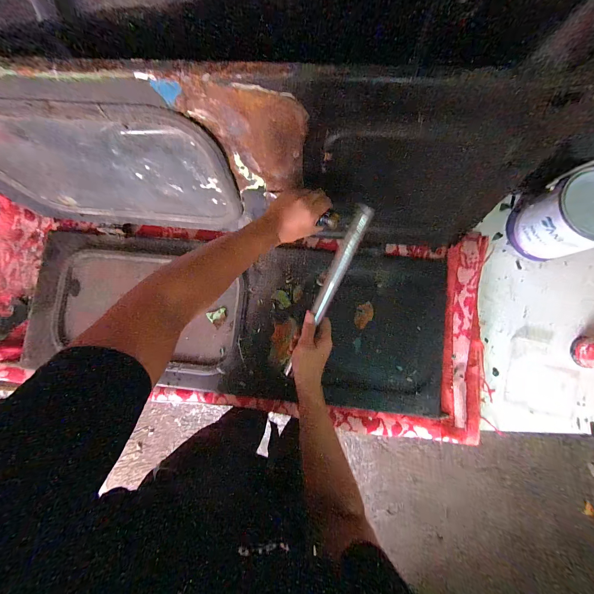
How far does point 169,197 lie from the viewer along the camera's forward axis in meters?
0.536

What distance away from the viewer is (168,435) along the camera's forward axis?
1.284 metres

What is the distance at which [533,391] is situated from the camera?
619 millimetres

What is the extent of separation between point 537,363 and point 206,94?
826 mm

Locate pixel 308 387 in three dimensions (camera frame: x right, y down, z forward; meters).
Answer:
(0.020, 0.150, 0.455)

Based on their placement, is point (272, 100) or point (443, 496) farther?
point (443, 496)

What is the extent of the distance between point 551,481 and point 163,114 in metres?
1.795

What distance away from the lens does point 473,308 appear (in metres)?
0.615

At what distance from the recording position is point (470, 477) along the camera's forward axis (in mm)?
1211

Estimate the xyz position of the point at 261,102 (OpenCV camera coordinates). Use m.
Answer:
(-0.045, -0.244, 0.341)

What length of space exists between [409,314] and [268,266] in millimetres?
346

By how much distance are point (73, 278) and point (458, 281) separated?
91.0 centimetres

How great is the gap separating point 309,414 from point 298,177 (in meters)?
0.394

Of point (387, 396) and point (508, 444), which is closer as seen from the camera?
point (387, 396)

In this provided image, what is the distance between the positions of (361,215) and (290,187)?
0.134m

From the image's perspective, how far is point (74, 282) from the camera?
0.666 meters

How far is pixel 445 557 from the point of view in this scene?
1.187 metres

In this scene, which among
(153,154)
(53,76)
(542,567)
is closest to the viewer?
(53,76)

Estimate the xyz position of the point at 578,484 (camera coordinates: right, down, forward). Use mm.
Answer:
(1185, 790, 1146)

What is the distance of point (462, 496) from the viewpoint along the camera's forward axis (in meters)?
1.214

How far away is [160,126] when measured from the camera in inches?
14.87

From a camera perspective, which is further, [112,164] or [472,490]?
[472,490]

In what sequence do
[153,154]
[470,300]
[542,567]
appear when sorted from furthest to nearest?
1. [542,567]
2. [470,300]
3. [153,154]
